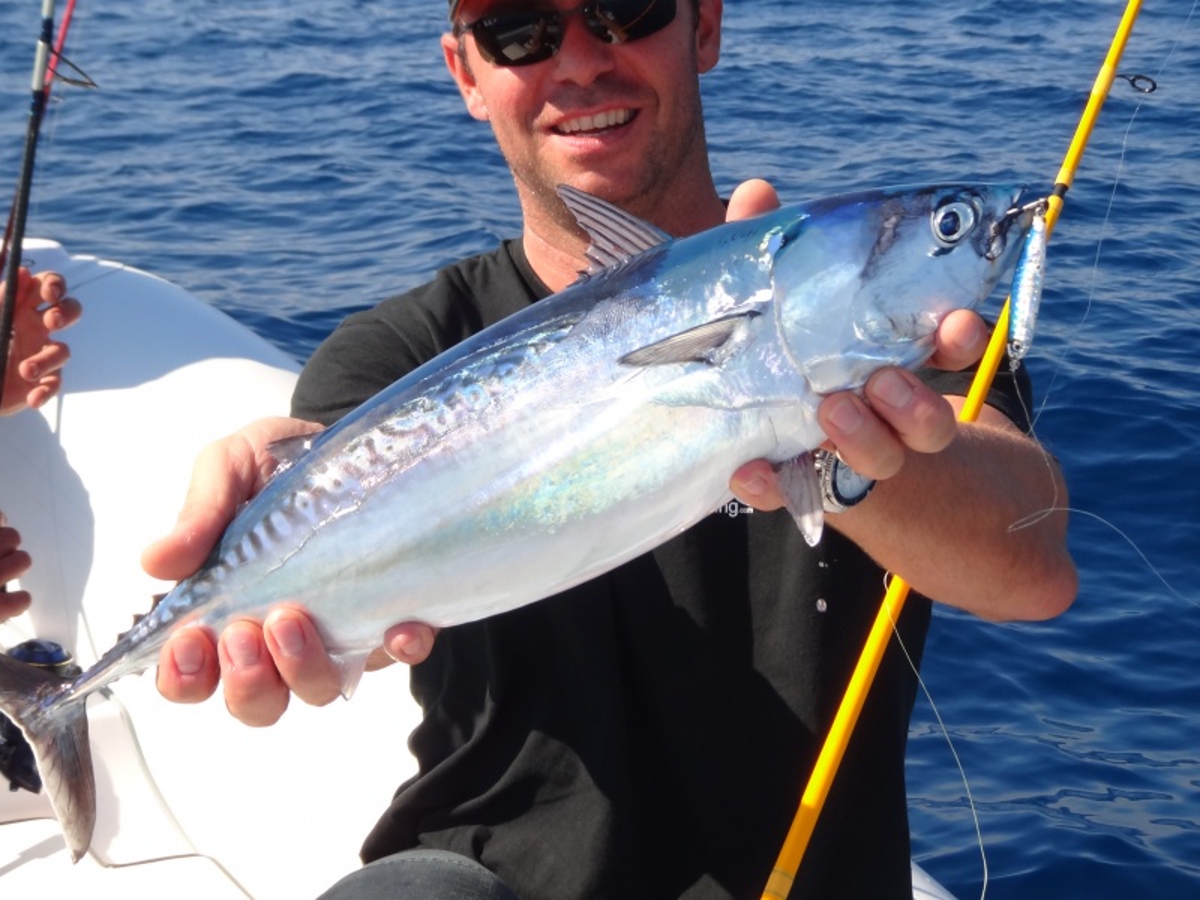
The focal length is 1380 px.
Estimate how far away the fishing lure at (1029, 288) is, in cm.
204.5
